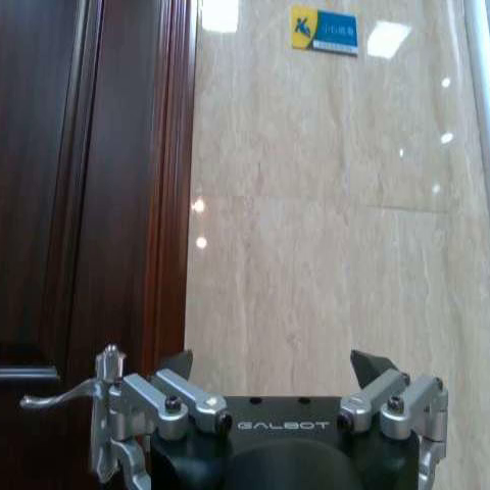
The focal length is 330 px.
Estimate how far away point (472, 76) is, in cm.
68.8
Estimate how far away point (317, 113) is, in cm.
63.1
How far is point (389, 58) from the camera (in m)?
0.674
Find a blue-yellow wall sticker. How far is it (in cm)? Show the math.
Pixel: (316, 30)
Edge pixels: (291, 26), (356, 33)
Size in pixels = sqrt((356 - 291)^2 + (33 - 26)^2) = 65 px
True size ≈ 13.4 cm
Depth = focal length * true size / size in pixels = 330 * 13.4 / 65 = 68.0 cm
